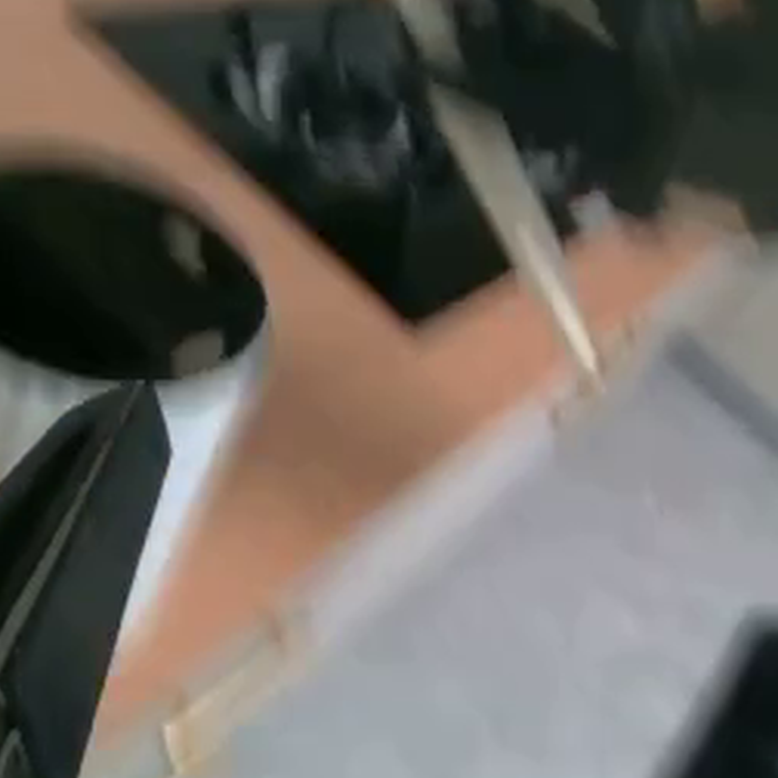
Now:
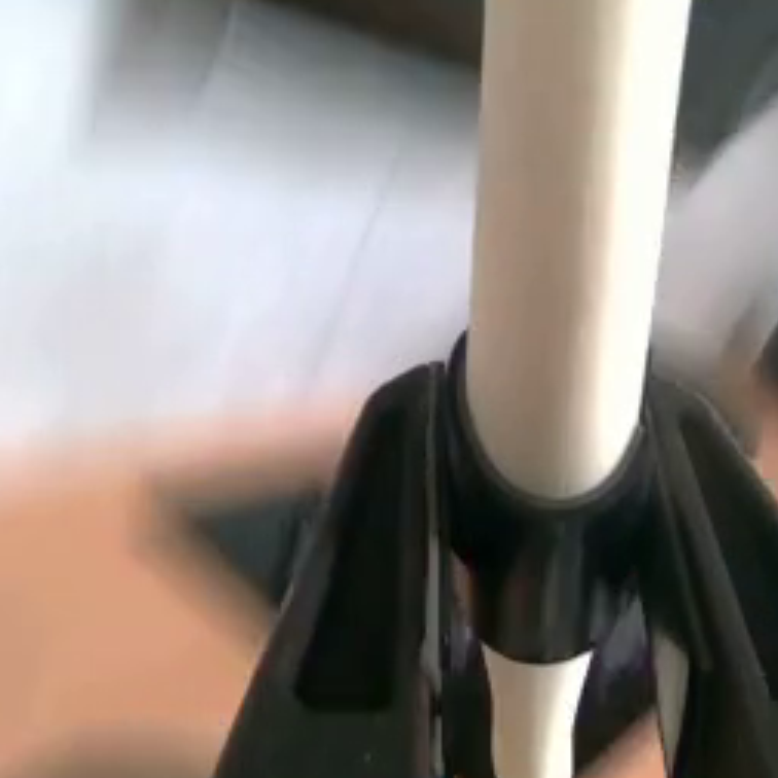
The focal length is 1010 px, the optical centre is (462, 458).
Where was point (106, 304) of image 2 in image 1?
out of view
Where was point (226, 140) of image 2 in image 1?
out of view
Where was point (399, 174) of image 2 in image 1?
out of view
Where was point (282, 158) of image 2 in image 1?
out of view
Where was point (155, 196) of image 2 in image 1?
out of view
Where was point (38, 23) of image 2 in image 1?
out of view
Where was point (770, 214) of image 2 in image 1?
out of view
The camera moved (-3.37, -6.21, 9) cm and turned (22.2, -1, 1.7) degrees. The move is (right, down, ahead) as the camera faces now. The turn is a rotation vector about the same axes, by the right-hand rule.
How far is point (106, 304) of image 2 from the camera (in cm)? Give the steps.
In image 1: out of view, so can't triangulate
Estimated depth ≈ 83.5 cm
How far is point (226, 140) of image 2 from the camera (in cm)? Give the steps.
In image 1: out of view, so can't triangulate
Estimated depth ≈ 75.4 cm
